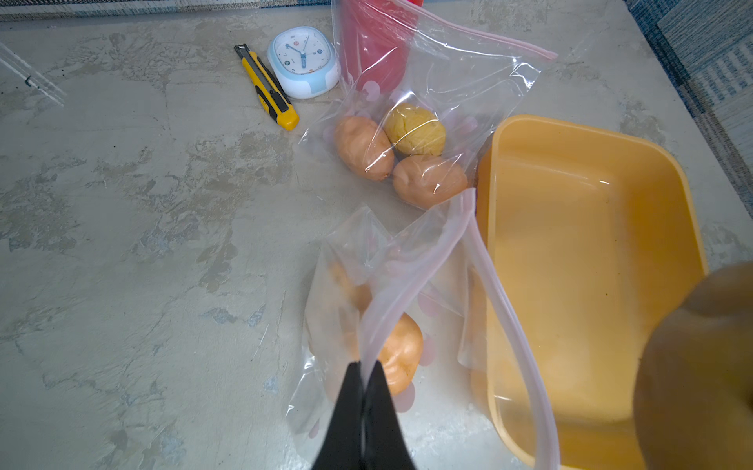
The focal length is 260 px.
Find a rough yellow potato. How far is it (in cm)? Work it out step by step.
Pixel: (414, 129)
Endpoints: (385, 122), (445, 140)
Apparent span = sqrt((445 - 385)^2 + (140 - 122)^2) = 63 px
Real span ≈ 7.9 cm
Distance from the camera = focal length * real span / apparent span = 260 * 7.9 / 63 = 32.6 cm
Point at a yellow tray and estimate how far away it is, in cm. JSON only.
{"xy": [586, 216], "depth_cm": 38.1}
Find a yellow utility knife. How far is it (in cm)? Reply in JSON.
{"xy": [273, 98], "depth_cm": 37.7}
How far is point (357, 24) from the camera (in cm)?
31.7
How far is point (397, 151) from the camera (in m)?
0.341
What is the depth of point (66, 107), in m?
0.367
